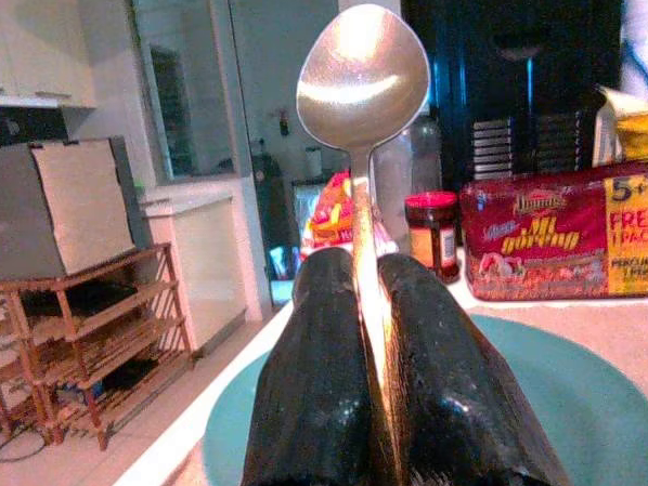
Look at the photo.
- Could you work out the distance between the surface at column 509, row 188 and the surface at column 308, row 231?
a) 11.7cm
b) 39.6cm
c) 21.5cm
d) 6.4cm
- c) 21.5cm
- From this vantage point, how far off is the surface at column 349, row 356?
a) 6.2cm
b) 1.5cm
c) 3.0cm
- a) 6.2cm
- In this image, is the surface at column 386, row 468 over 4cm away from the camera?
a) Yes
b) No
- a) Yes
